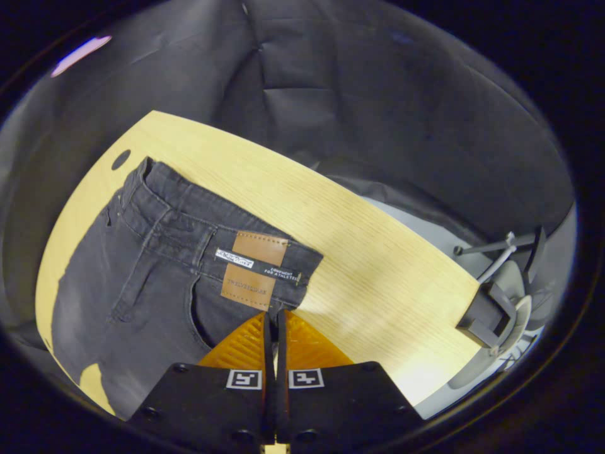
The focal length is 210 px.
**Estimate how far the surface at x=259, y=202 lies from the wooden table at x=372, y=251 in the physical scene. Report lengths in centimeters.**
Straight line: 11.0 cm.

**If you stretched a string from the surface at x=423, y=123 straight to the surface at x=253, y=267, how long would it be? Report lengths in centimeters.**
Just about 71.4 cm.

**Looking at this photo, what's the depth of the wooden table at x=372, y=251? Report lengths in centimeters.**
Around 15.7 cm.

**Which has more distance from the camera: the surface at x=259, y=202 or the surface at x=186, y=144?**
The farther one is the surface at x=186, y=144.

